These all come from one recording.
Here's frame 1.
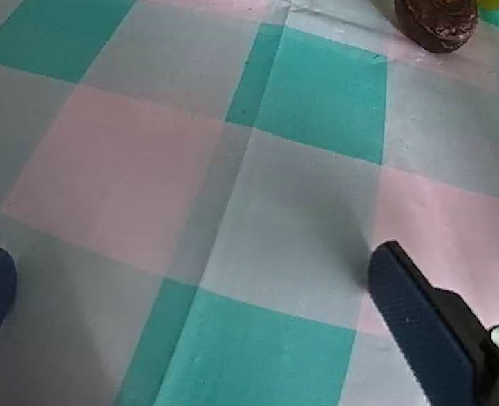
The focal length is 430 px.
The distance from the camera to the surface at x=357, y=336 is 0.116 m.
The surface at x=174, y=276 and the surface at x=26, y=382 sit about 0.053 m from each other.
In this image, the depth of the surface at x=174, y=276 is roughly 0.119 m.
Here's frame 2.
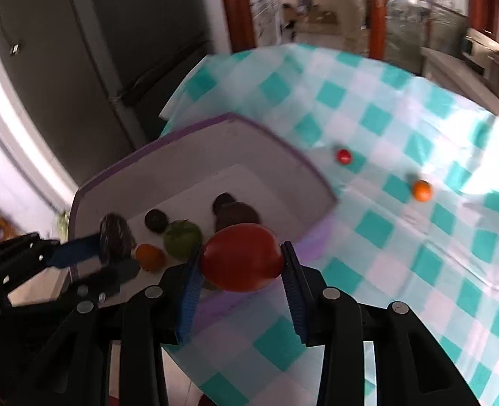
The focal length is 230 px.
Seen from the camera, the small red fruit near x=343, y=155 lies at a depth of 0.424 m.
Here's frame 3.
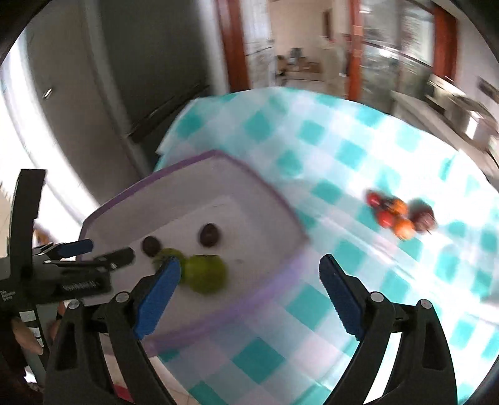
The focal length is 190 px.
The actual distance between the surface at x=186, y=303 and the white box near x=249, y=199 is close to 0.211 m.
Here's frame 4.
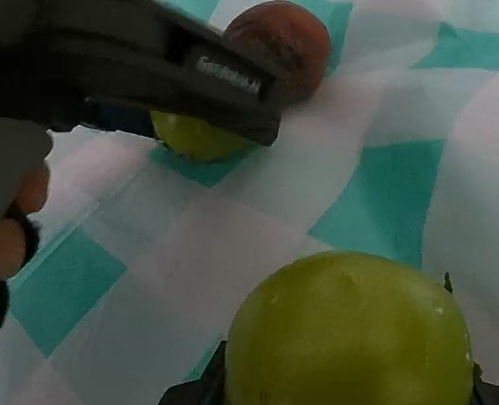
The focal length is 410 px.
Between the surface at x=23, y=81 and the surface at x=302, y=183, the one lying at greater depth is the surface at x=302, y=183.
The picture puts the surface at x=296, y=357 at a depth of 0.074 m.
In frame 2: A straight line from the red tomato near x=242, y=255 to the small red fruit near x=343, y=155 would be 0.391 m long.
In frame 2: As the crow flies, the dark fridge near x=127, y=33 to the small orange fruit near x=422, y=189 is 0.780 m.
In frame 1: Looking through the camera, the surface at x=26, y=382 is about 0.099 m away.
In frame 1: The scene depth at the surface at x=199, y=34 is 0.164 m.
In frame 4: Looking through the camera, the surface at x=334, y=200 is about 0.183 m away.
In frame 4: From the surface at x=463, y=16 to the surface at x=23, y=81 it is 0.240 m.
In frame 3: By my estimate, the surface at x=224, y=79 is 0.982 m from the camera.
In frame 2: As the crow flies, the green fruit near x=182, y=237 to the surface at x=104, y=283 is 0.184 m.
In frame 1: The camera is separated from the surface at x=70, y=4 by 0.167 m.
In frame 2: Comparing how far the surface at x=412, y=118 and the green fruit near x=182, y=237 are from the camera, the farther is the surface at x=412, y=118.
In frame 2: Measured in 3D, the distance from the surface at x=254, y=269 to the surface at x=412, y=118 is 0.469 m.
